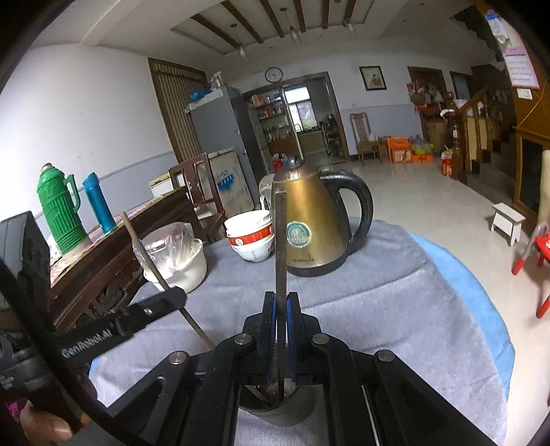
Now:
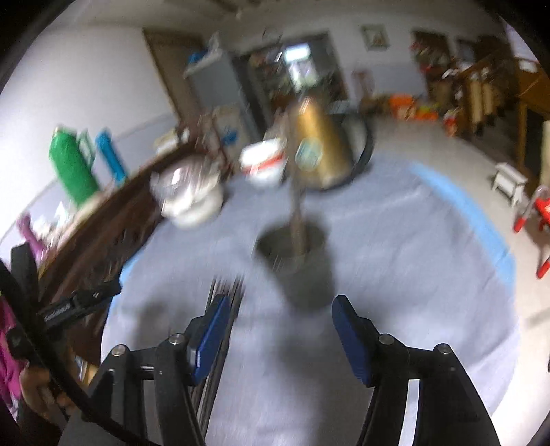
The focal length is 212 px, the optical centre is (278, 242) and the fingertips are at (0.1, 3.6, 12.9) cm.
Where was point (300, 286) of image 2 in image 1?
[280, 421]
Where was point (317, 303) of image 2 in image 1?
[299, 420]
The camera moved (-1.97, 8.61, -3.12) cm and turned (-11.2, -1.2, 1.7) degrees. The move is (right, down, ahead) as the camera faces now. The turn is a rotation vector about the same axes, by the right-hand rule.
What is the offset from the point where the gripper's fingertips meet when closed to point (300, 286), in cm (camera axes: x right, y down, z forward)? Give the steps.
In image 1: (280, 421)
Lens distortion: too large to triangulate
Estimated depth ~ 22.1 cm
Right of the camera ~ 2.4 cm
Down from the camera ~ 4.7 cm
From the fingertips = (right, down, depth) - fingertips = (2.4, 4.7, 22.1) - (0.1, 3.6, 12.9) = (2.3, 1.1, 9.2) cm
Between the fingers? no
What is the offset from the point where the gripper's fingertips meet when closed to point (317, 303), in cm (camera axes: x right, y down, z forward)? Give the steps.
In image 1: (299, 420)
Lens distortion: too large to triangulate
Estimated depth ~ 24.5 cm
Right of the camera ~ 4.7 cm
Down from the camera ~ 7.4 cm
From the fingertips = (right, down, depth) - fingertips = (4.7, 7.4, 24.5) - (0.1, 3.6, 12.9) = (4.6, 3.8, 11.6) cm
Between the fingers? no
